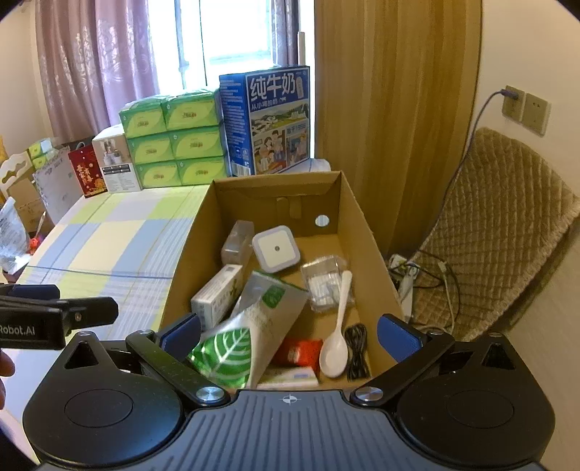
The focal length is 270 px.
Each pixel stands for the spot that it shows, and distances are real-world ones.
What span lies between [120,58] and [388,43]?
4.885ft

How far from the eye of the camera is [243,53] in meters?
1.323

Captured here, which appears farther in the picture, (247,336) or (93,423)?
(247,336)

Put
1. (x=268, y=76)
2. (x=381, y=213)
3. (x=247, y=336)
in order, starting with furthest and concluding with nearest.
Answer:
(x=381, y=213) → (x=268, y=76) → (x=247, y=336)

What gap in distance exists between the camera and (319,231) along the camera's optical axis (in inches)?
19.41

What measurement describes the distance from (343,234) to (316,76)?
451 mm

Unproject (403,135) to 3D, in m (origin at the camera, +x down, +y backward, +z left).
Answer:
(-0.340, -0.701, -0.337)

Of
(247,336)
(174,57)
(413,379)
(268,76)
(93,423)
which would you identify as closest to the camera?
(93,423)

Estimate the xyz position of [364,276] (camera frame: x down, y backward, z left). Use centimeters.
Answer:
(3.3, -33.0, -9.4)

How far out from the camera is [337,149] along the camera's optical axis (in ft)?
2.416

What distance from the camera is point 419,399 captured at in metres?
0.051

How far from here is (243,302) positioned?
0.308 m

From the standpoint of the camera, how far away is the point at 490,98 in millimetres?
521

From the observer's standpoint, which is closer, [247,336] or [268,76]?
[247,336]

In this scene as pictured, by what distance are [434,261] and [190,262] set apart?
0.747m

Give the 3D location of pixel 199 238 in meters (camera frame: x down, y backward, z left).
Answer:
(-0.016, -0.344, 0.117)

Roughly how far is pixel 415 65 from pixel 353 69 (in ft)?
0.598

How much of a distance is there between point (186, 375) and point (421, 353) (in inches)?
2.73

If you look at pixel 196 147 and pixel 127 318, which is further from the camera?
pixel 196 147

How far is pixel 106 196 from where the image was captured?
2.195 ft

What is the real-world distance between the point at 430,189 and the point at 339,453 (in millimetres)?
946

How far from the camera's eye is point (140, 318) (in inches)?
14.70

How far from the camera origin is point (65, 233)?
548 mm
